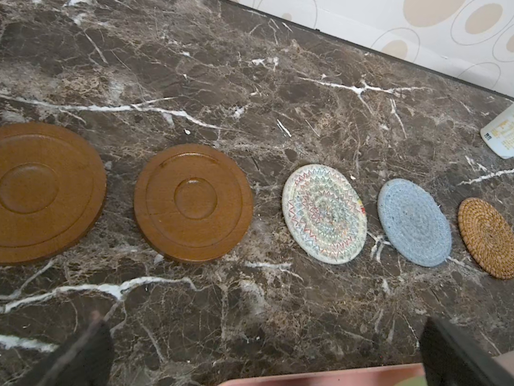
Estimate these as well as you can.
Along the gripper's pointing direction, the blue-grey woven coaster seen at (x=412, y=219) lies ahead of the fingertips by 255 millimeters.
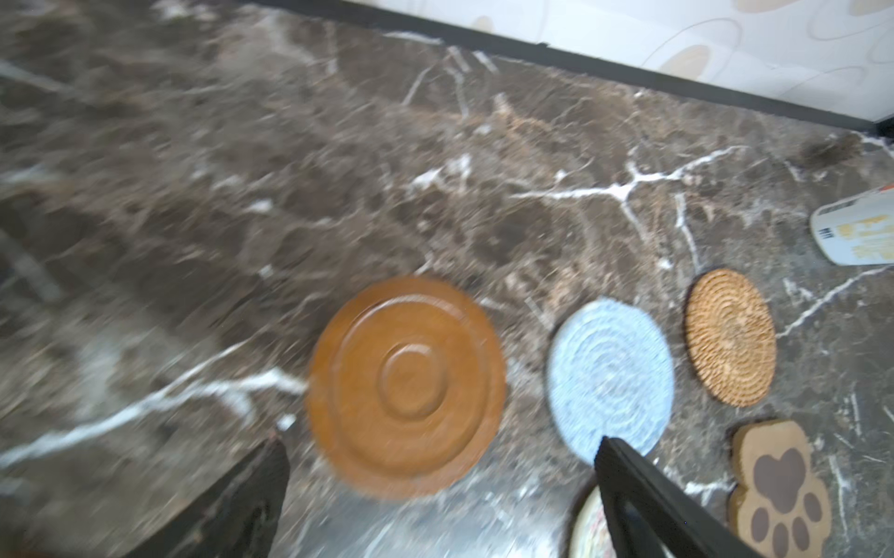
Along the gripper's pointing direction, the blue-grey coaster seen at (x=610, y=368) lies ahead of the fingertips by 105 millimeters.
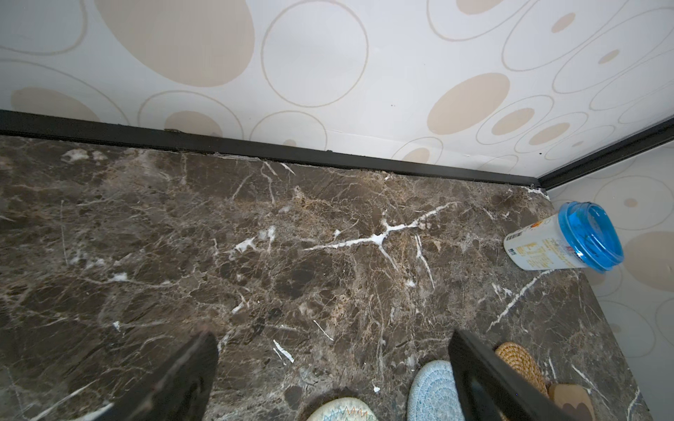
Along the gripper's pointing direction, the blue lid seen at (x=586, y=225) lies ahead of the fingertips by 209 millimeters.
